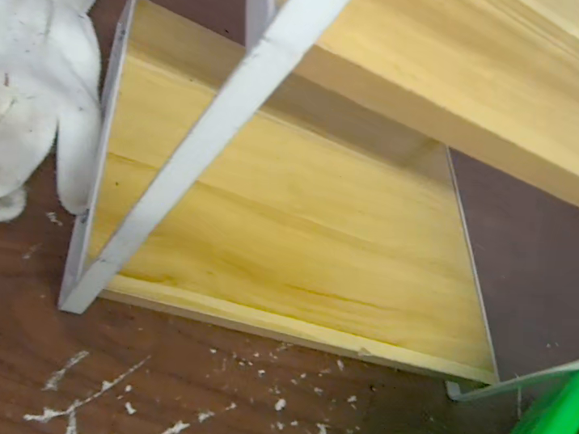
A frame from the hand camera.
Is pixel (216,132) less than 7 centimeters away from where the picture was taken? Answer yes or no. No
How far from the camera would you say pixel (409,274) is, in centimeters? 39.1 centimeters
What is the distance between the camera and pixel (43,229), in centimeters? 28.5 centimeters
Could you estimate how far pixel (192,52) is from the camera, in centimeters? 35.9 centimeters
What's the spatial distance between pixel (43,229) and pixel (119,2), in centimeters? 18.9 centimeters
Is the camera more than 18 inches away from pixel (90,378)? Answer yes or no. No
